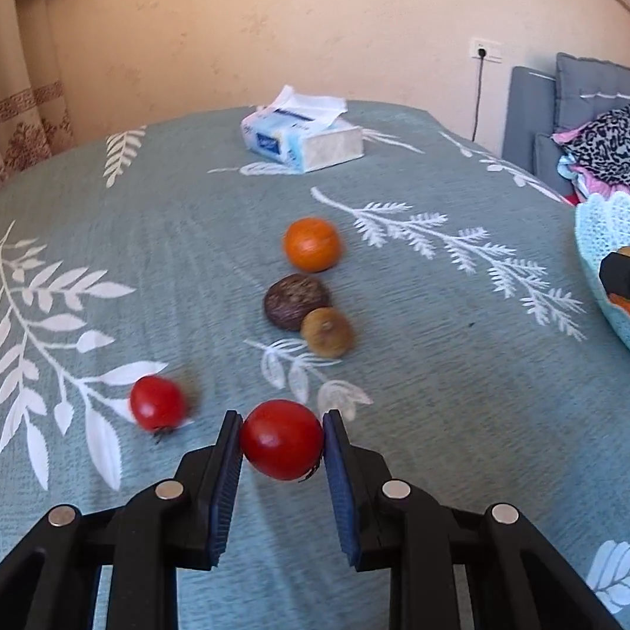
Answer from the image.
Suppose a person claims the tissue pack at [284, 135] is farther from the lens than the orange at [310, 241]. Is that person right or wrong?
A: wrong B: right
B
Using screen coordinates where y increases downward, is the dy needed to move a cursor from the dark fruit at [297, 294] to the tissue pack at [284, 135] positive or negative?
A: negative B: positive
A
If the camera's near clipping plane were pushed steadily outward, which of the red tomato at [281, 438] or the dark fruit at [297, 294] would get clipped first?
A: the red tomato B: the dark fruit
A
